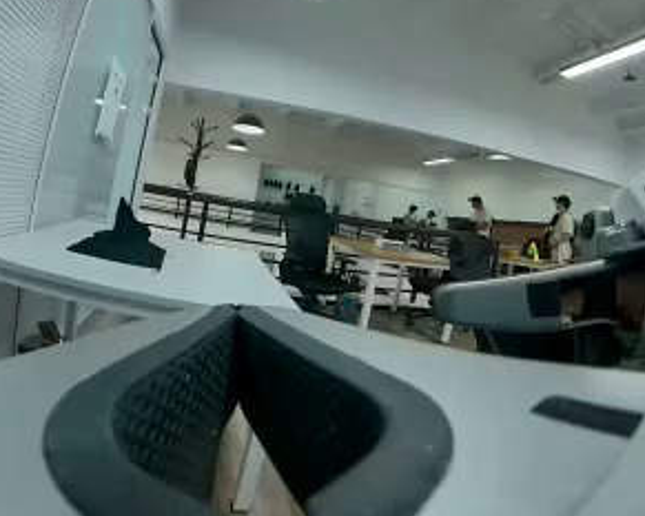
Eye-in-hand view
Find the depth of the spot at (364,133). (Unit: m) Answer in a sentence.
The spot at (364,133) appears at a camera distance of 4.819m.
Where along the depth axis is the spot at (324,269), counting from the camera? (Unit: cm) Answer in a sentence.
The estimated depth of the spot at (324,269) from the camera is 354.9cm.
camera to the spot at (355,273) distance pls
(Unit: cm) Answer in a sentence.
The range from the camera to the spot at (355,273) is 399.6cm.
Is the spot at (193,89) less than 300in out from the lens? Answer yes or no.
yes
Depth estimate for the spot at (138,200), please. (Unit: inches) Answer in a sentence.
The z-distance from the camera to the spot at (138,200) is 121.5in.
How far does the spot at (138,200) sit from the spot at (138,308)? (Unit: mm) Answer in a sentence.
The straight-line distance between the spot at (138,308) and the spot at (138,200) is 2726mm.
